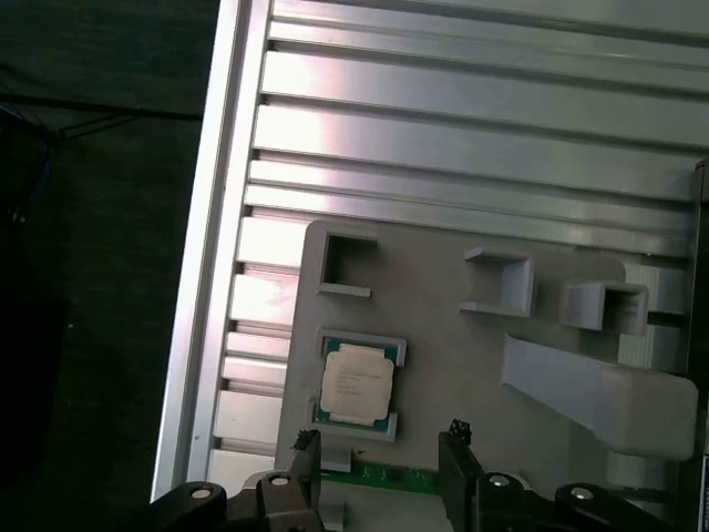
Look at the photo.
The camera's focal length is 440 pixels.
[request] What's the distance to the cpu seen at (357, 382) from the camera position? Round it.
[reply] 28 centimetres
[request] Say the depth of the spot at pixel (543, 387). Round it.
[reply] 23 centimetres
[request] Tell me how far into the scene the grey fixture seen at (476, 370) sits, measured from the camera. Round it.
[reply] 29 centimetres
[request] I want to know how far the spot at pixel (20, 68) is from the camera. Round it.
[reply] 119 centimetres
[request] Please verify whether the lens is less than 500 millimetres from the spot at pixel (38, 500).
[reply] no
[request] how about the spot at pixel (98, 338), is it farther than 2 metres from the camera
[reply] no
